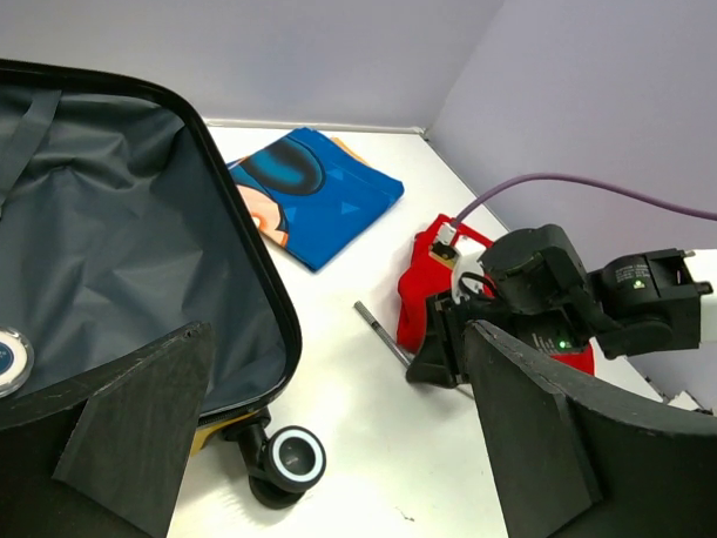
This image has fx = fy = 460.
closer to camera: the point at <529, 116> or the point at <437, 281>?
point at <437, 281>

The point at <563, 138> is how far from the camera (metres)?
0.858

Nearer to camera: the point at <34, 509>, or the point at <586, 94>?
point at <34, 509>

